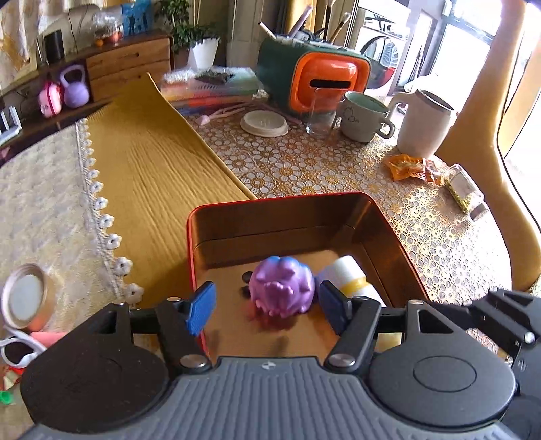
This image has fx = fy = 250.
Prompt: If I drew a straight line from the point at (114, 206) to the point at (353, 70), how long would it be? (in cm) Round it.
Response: 48 centimetres

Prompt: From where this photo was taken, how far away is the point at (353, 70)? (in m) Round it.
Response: 0.41 metres

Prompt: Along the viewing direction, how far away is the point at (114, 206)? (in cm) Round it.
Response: 28 centimetres

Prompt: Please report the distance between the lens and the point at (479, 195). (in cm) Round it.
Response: 33 centimetres

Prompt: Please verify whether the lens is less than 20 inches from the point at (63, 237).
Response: yes

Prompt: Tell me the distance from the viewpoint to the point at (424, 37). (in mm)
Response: 1603 millimetres

